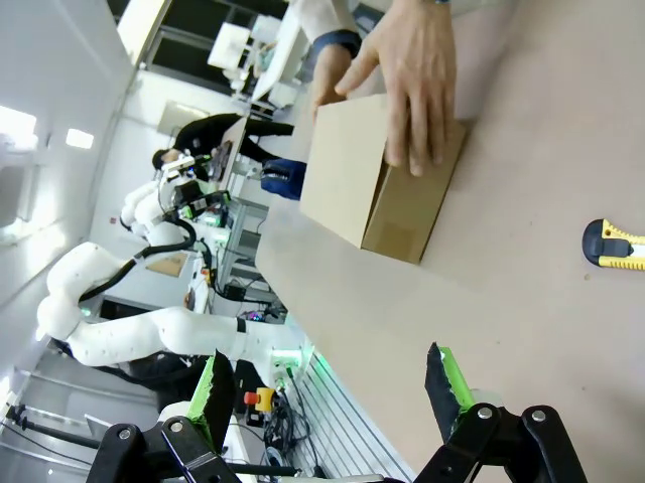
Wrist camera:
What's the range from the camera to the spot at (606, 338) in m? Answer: approx. 0.22 meters
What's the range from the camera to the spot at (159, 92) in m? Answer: approx. 5.04 meters
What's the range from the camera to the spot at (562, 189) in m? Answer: approx. 0.28 meters
